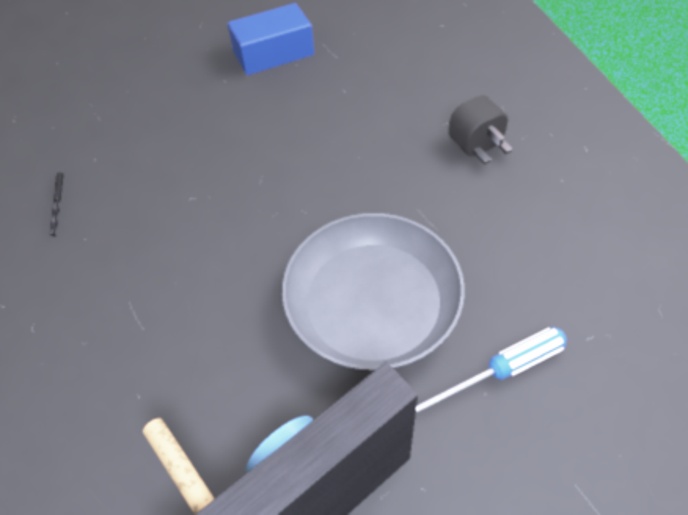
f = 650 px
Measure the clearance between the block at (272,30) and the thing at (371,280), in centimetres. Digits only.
20.9
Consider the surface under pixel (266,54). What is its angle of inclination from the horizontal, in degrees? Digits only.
90
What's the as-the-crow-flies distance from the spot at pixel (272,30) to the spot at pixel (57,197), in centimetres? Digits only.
23.5
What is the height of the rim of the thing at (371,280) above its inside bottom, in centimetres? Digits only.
1.9
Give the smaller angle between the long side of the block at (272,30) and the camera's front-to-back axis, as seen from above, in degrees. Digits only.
69
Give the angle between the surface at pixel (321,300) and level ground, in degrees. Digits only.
0
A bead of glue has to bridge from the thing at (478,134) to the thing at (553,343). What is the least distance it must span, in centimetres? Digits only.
15.1
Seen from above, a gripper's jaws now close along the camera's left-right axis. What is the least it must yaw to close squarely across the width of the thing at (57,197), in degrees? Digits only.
7
